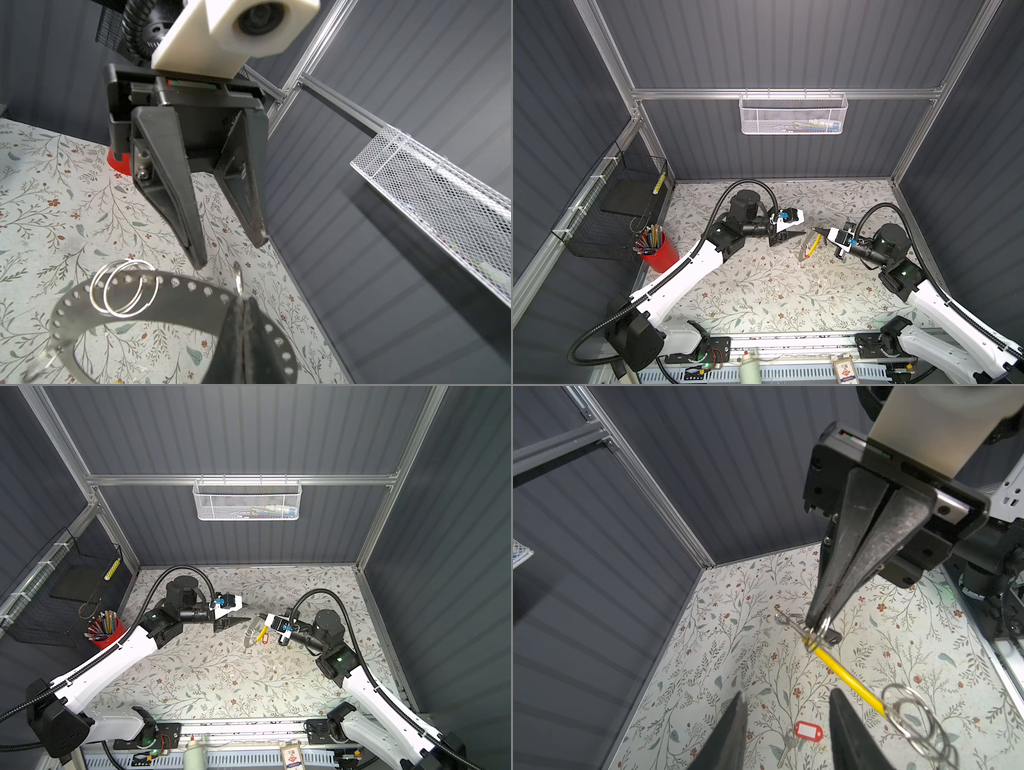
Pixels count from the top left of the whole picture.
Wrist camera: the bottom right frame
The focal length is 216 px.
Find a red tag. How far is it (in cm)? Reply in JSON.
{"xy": [807, 732], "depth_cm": 35.5}
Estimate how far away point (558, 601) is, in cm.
43.4
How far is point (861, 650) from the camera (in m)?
0.414
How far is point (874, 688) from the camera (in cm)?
36.5
